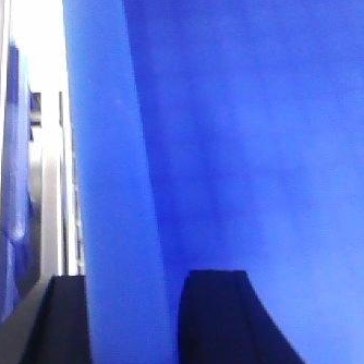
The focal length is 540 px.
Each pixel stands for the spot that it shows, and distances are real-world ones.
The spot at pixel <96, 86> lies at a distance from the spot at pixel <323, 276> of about 7.4 inches.
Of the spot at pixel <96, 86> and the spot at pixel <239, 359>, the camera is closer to the spot at pixel <239, 359>.
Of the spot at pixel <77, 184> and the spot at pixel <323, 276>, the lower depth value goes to the spot at pixel <77, 184>.
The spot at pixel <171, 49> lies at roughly 12.3 inches from the camera.
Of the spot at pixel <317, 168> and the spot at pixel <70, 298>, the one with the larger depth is the spot at pixel <317, 168>.
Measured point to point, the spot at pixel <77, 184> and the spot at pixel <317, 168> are 8.0 inches apart.
